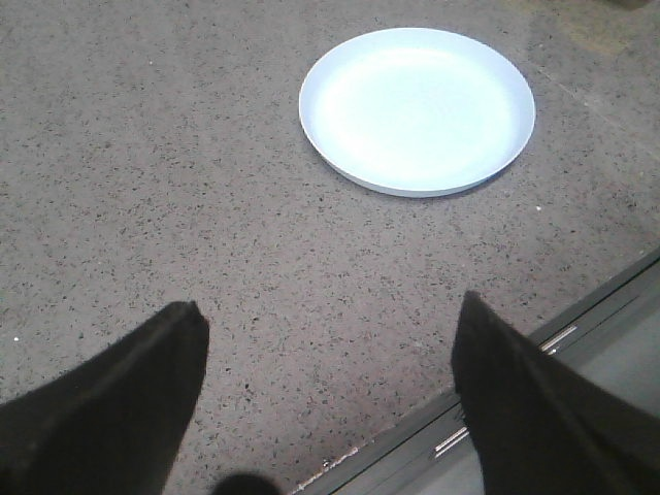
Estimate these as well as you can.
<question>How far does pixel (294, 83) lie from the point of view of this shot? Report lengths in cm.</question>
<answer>It's about 44.3cm away.</answer>
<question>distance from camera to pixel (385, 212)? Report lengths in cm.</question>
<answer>Approximately 36.2cm.</answer>
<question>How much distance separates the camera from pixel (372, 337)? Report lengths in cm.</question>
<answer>Roughly 31.2cm.</answer>
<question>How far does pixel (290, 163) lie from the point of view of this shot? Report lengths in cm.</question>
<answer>About 39.2cm.</answer>
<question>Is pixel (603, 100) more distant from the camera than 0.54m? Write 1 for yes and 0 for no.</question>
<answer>0</answer>
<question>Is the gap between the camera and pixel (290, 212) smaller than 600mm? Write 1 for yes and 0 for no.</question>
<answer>1</answer>
